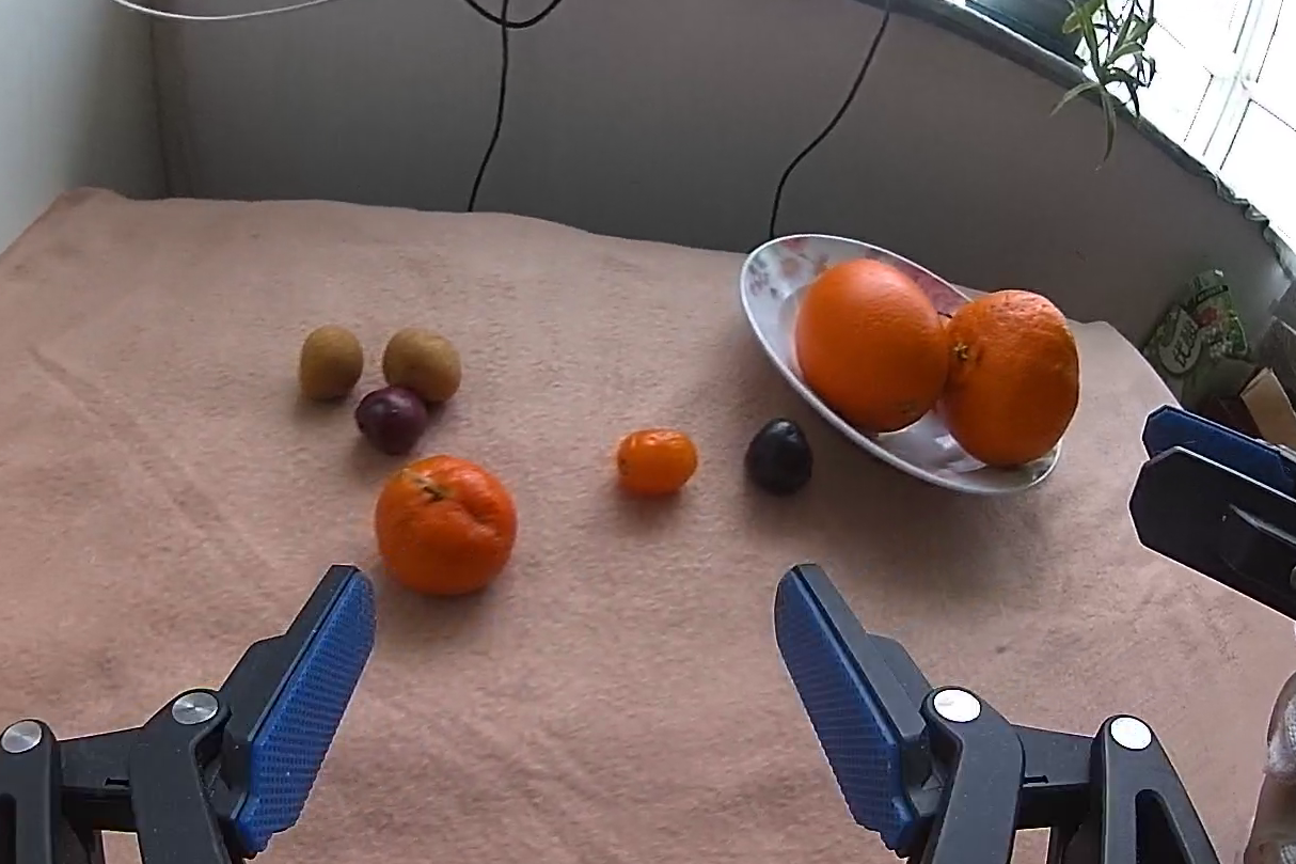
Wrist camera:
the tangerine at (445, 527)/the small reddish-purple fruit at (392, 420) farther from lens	the small reddish-purple fruit
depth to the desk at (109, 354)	22 cm
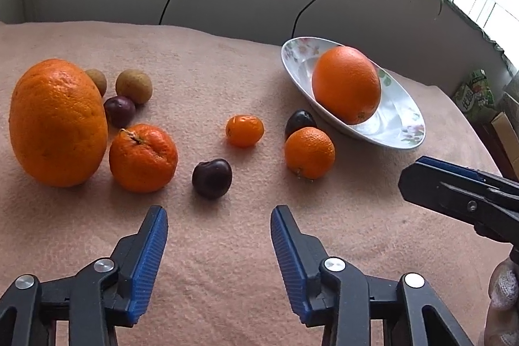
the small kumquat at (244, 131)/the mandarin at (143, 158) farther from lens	the small kumquat
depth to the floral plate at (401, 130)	24 cm
